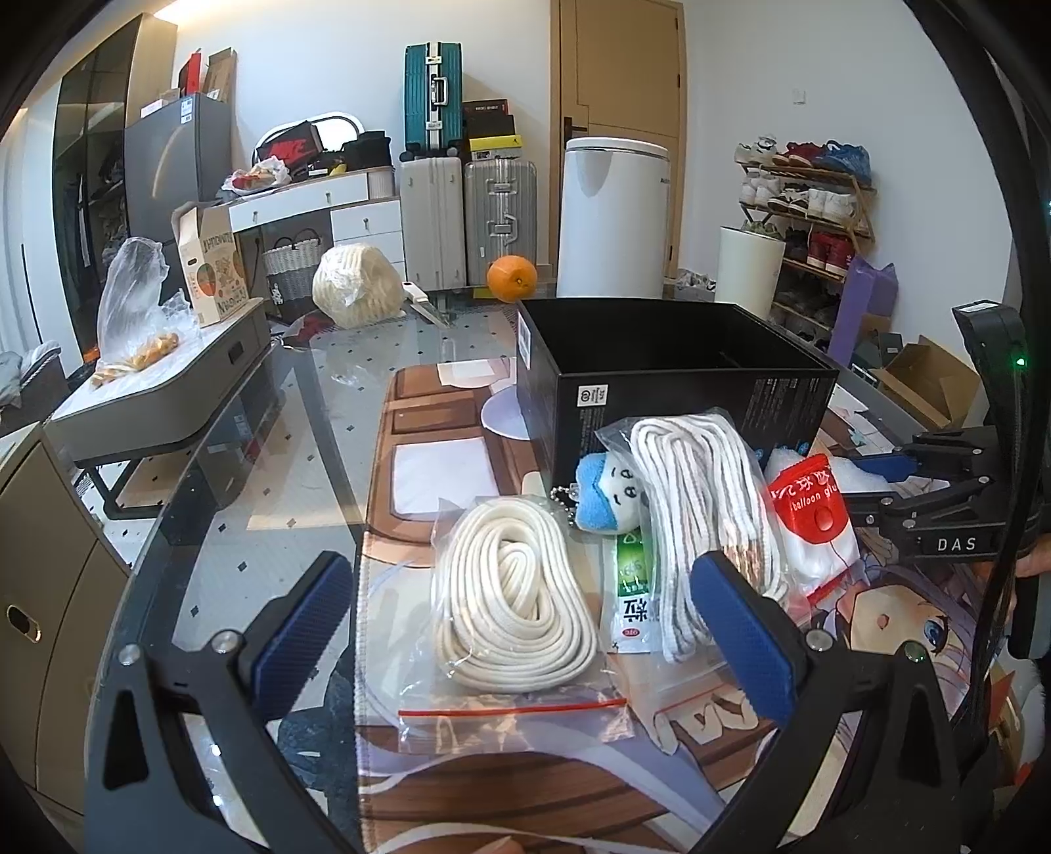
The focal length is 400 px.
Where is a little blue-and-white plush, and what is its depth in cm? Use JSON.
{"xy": [607, 508], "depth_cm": 16.1}
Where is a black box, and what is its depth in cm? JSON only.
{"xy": [582, 383], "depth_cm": 16.2}
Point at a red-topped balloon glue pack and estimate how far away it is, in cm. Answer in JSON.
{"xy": [819, 538], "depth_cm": 14.2}
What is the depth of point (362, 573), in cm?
16.5
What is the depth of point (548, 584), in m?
0.145
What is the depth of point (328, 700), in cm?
11.3
